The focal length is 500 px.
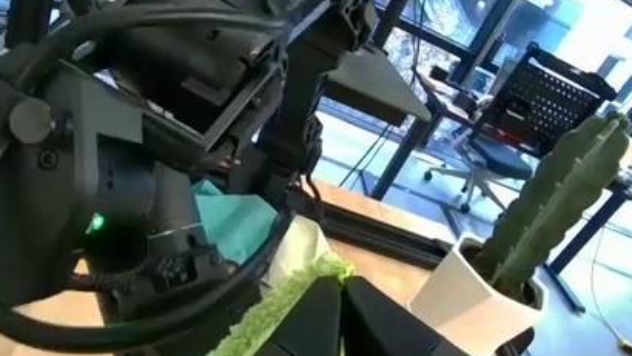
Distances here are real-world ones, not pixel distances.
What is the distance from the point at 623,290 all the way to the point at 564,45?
187.2cm

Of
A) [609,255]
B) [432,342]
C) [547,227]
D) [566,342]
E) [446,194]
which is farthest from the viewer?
[609,255]

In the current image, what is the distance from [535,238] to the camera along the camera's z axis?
59.0cm

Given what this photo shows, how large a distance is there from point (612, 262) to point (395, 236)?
3984 millimetres

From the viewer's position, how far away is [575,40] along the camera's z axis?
3.73 meters

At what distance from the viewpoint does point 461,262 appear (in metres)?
0.63

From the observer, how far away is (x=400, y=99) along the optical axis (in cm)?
115.7

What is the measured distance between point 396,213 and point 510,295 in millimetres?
378

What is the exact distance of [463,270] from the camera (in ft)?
2.06

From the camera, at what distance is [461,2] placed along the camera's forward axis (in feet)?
11.49

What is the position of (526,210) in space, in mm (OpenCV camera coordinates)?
(246, 39, 594)

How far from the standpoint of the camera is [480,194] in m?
3.43

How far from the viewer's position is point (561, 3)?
11.868 feet

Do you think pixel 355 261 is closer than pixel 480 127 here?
Yes

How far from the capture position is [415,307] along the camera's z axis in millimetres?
690

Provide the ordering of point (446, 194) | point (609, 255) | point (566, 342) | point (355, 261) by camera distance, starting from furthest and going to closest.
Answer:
point (609, 255), point (446, 194), point (566, 342), point (355, 261)

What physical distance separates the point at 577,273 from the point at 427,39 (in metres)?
1.99

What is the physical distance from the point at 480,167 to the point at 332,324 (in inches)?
130.00

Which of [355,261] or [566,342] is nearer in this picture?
[355,261]

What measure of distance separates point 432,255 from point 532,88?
2.31 meters

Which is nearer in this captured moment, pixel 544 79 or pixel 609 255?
pixel 544 79

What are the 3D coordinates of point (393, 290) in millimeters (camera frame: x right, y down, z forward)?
(120, 176, 772)

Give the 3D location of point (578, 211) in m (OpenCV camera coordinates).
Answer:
(0.295, 0.039, 0.572)
